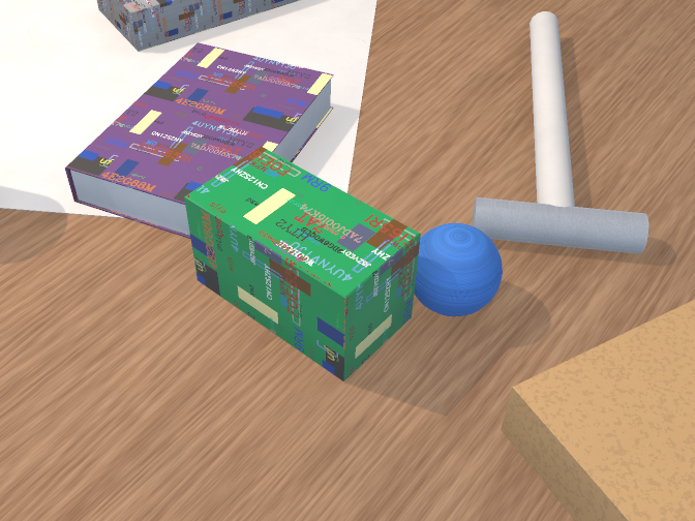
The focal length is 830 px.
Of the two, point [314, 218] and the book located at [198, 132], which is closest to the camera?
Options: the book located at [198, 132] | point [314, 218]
point [314, 218]
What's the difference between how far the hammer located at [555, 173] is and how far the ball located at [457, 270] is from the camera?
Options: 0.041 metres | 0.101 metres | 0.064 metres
0.101 metres
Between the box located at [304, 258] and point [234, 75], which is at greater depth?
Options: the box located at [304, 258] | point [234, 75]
point [234, 75]
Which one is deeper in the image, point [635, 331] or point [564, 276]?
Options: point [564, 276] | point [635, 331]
point [564, 276]
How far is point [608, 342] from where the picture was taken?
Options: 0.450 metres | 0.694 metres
0.450 metres
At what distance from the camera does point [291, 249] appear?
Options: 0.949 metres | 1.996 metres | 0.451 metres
0.451 metres
